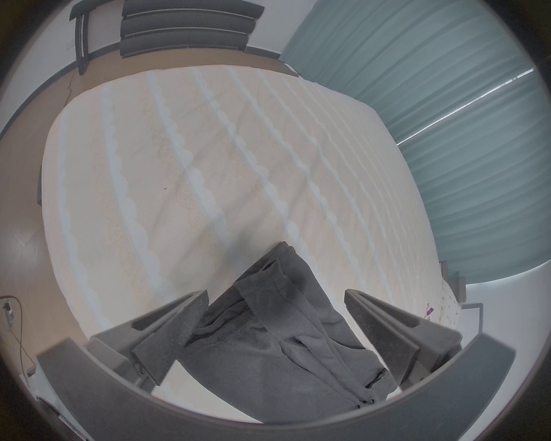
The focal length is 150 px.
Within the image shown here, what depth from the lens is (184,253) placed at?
0.126 meters

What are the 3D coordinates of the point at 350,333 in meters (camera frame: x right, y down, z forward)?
(0.115, 0.172, 0.179)

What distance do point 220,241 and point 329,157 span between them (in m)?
0.263

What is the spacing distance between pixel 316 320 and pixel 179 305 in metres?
0.159

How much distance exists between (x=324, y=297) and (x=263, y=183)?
169 millimetres

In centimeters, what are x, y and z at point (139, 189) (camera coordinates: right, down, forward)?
(-13.7, -3.2, 11.6)

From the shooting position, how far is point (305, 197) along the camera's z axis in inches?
8.57

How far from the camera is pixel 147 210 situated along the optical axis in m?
0.117

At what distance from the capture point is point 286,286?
0.507 ft

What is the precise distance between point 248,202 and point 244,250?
5.5cm

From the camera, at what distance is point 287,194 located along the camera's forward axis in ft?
0.662

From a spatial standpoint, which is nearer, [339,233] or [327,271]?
[327,271]

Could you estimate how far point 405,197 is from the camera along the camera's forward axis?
510mm

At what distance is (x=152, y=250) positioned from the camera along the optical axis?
0.368 feet

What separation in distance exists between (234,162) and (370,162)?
1.364 feet

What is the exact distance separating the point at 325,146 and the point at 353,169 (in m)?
0.091

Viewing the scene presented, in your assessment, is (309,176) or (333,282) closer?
(333,282)

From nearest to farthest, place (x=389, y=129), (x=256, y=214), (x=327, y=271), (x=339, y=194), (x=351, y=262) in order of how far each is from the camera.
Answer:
(x=256, y=214), (x=327, y=271), (x=351, y=262), (x=339, y=194), (x=389, y=129)

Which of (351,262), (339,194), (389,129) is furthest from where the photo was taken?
(389,129)

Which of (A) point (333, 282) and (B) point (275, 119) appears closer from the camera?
(A) point (333, 282)

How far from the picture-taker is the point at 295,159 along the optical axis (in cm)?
23.1

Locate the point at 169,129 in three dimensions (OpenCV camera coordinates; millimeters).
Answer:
(-131, -113, 143)

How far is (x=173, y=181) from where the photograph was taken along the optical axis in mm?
135
